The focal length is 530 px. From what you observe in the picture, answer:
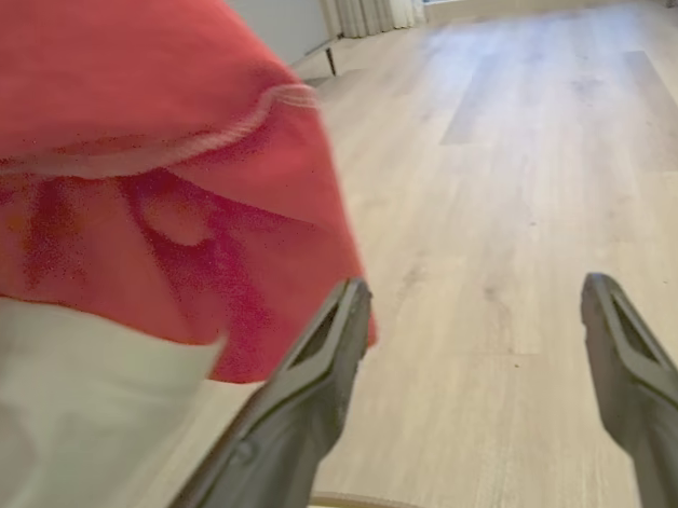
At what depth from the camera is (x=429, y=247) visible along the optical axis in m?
1.160

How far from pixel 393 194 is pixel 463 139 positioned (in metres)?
0.387

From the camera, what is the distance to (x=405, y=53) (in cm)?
300.2

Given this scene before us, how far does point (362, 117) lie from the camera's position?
2.105m

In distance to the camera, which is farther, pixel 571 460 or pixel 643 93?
pixel 643 93

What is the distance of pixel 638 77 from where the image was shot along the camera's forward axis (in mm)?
1752

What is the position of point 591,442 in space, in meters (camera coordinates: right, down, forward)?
(0.315, 0.243, 0.650)

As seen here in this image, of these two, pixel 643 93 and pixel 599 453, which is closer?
pixel 599 453

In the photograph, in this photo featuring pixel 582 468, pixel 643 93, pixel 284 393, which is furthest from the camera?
pixel 643 93

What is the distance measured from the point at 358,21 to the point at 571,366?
11.498 ft

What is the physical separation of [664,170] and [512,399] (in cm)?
77.3

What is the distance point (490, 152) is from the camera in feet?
4.944

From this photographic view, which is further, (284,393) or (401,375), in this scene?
(401,375)

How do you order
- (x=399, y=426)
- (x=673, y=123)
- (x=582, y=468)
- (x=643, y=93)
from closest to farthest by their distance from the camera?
(x=582, y=468), (x=399, y=426), (x=673, y=123), (x=643, y=93)

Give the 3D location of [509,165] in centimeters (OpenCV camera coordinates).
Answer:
(45.6, -23.5, 139.6)

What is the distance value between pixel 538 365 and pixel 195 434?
0.498 m

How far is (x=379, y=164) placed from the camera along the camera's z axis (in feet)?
5.370

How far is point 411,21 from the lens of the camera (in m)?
3.686

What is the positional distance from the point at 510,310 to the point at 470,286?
4.44 inches

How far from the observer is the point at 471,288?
0.993 metres

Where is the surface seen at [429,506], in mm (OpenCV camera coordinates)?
(110, 302, 662)

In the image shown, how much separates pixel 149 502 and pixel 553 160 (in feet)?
3.729

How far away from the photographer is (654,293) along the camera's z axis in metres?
0.828
